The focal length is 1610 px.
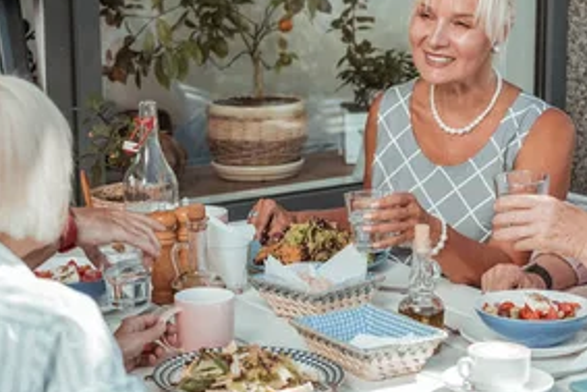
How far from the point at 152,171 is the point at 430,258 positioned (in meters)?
0.53

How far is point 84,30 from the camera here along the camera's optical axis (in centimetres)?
349

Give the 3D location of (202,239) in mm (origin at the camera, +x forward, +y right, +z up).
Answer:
(2645, -150, -72)

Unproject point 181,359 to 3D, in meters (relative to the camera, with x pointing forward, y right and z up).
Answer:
(2.23, -0.16, -0.23)

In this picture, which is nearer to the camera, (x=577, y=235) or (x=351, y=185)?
(x=577, y=235)

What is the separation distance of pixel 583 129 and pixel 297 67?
79cm

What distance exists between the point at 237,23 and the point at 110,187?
3.84ft

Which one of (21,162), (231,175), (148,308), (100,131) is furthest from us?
(231,175)

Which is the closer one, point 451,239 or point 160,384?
point 160,384

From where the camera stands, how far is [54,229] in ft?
5.98

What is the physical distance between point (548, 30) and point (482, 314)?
1986 mm

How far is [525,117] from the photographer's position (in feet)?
10.2

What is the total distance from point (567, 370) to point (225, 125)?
1789 mm

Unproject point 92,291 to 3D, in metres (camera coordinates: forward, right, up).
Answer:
(2.56, -0.32, -0.15)

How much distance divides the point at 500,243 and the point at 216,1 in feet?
4.65

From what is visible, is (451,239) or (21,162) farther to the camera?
(451,239)

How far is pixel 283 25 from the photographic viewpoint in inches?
156

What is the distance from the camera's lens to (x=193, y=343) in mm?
2318

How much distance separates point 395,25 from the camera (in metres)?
4.15

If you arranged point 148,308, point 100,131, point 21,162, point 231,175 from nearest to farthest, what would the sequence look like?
point 21,162
point 148,308
point 100,131
point 231,175

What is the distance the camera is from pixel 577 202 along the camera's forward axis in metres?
3.26

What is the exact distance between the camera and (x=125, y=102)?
3.70 meters

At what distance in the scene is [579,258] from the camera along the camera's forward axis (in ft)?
7.72
